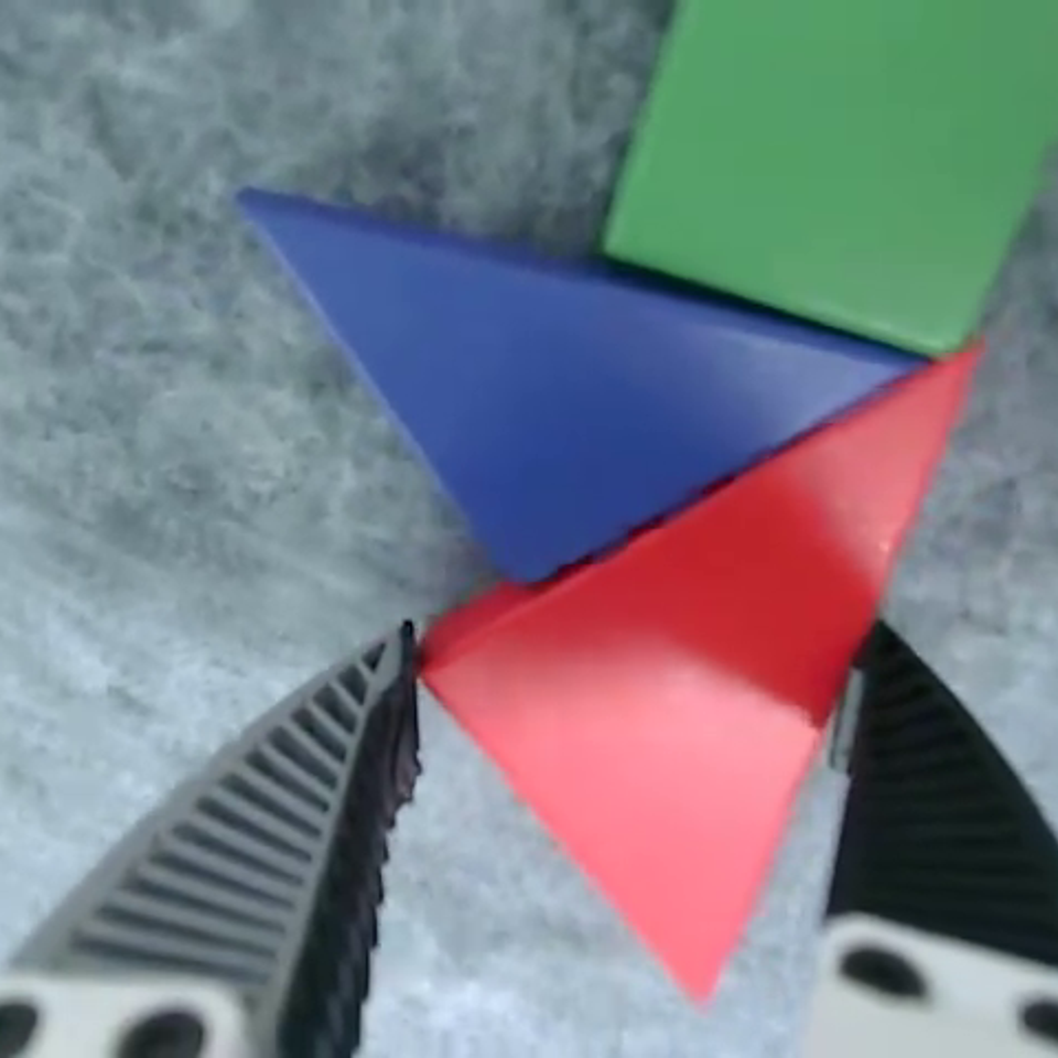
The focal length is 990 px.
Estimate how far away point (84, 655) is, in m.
0.13
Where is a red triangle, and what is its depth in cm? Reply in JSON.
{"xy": [702, 730], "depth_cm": 11.7}
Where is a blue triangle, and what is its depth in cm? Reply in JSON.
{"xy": [569, 408], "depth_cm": 10.0}
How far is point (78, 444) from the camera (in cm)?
11.4
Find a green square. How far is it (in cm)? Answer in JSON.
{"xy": [851, 153], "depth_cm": 9.0}
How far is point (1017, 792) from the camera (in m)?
0.09
